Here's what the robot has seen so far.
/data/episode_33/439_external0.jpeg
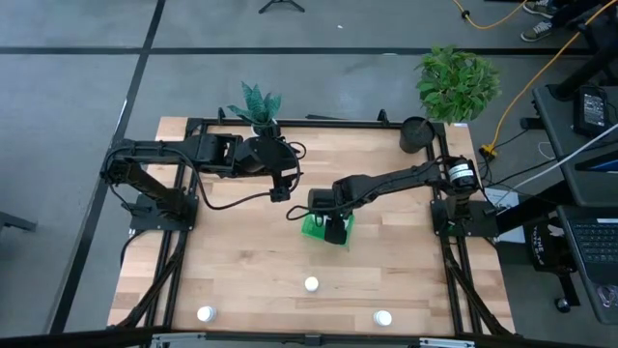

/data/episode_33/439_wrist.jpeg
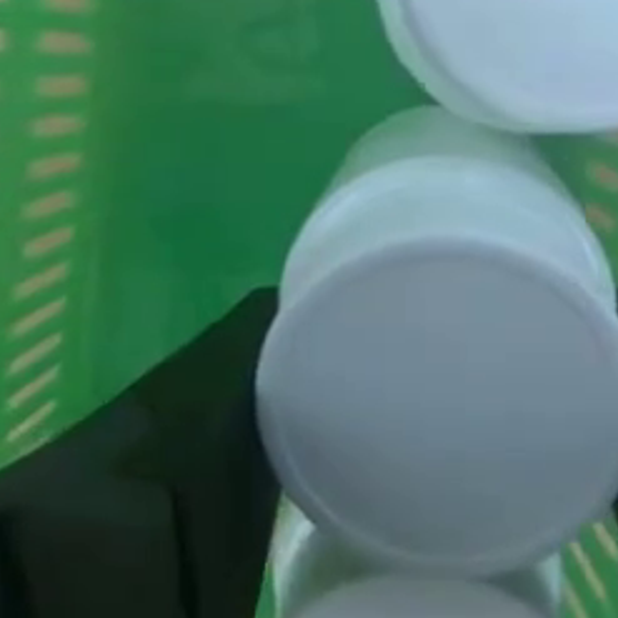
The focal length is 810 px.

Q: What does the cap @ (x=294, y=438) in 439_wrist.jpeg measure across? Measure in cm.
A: 3.8 cm.
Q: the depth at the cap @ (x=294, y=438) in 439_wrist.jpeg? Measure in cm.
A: 7.8 cm.
